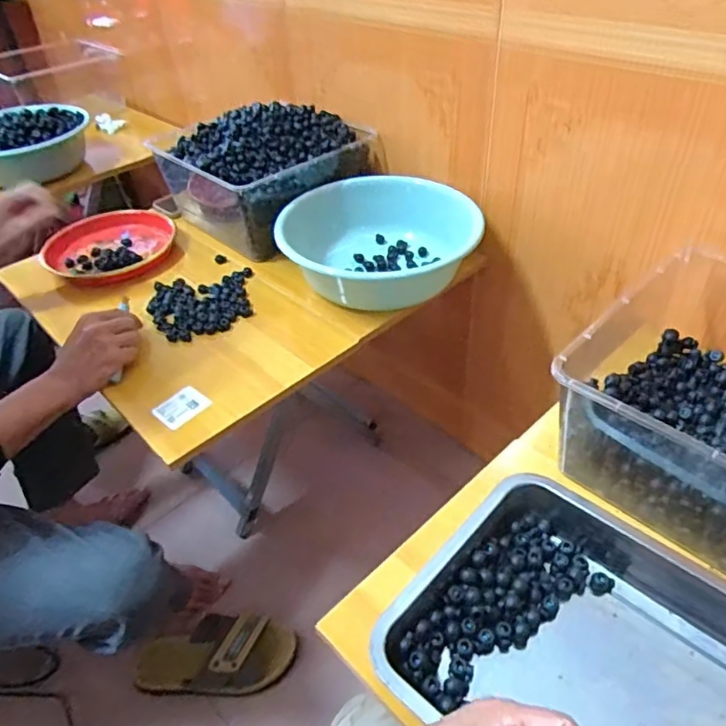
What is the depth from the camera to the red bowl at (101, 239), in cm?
102.4
